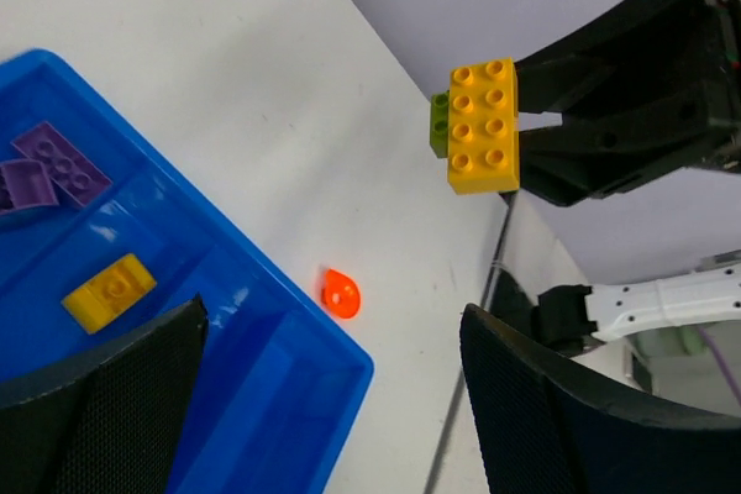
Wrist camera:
Prompt: So, the yellow lego at x=99, y=301 or the lime green lego at x=440, y=101, which would you say is closer to the gripper's fingertips?
Response: lime green lego

Prompt: The blue tray at x=283, y=382 is fixed. To meet it, should the lime green lego at x=440, y=101 go farther from the camera or closer to the camera? Reply with one of those two words.
Response: farther

Prompt: To get to the yellow lego at x=99, y=301 in this view, which way must the blue tray at x=283, y=382 slide, left or right?
Response: left

Prompt: Which way in the image, up or down, should the robot move the yellow lego at x=99, y=301 to put it at the blue tray at x=283, y=382?
Response: down

